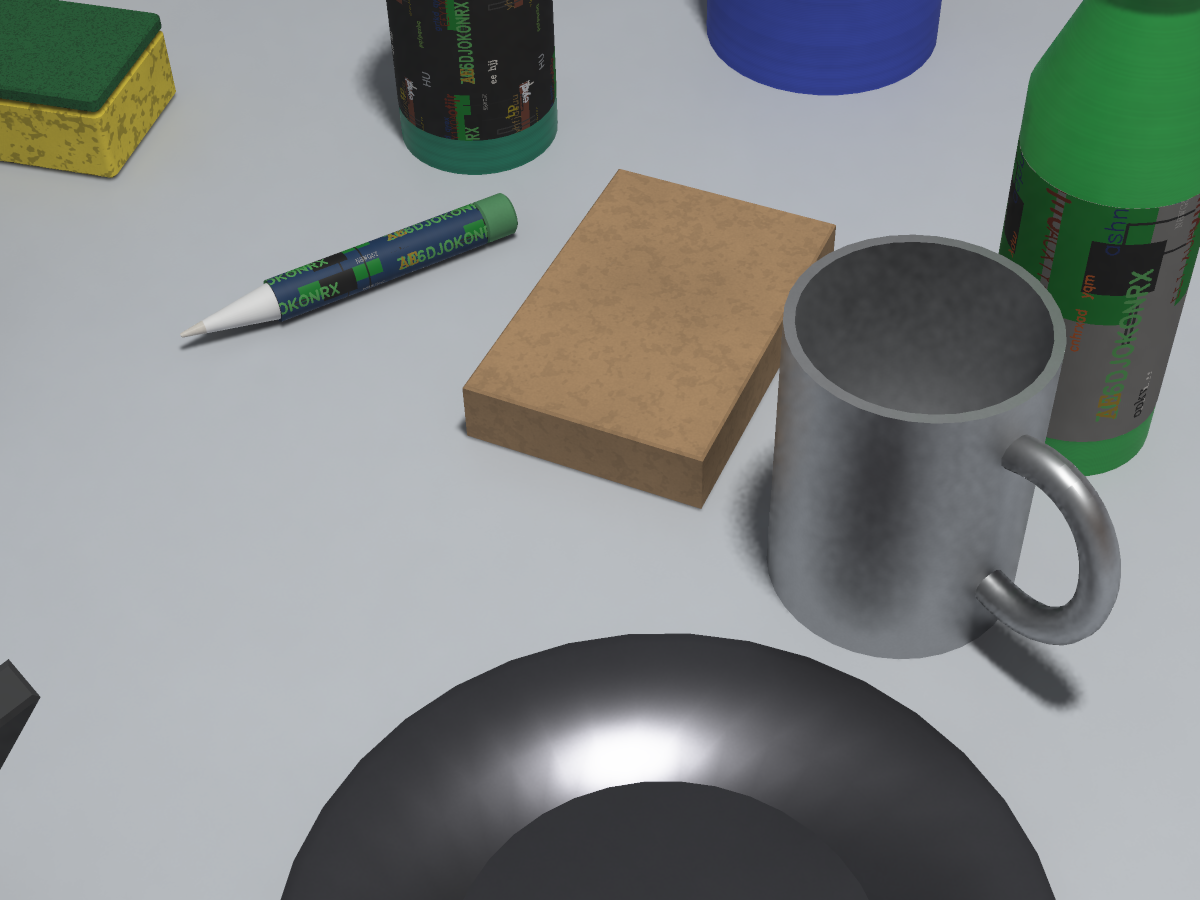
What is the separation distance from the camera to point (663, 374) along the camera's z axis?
55.5cm

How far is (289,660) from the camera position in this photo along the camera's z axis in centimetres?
51.0

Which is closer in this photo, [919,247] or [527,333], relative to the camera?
[919,247]

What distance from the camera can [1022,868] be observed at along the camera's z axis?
0.445m

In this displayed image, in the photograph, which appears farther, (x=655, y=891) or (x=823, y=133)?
(x=823, y=133)

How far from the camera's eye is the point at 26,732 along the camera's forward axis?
49.5cm

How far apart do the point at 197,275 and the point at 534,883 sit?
0.266 metres

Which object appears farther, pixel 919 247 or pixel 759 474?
pixel 759 474

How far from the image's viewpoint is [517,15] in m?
0.620

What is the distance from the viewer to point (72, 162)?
2.166ft

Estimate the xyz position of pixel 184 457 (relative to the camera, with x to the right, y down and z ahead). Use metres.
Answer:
(-0.127, 0.002, 0.565)

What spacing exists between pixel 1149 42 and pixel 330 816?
278mm

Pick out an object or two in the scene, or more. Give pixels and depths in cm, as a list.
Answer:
- marker (367, 265): 60.8 cm

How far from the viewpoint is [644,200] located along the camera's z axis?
61.3 cm

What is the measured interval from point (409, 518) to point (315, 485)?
0.032m

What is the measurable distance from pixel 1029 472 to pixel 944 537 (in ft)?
0.105

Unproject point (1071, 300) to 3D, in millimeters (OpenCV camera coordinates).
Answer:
(129, -41, 506)

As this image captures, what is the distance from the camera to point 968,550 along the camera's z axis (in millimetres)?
477
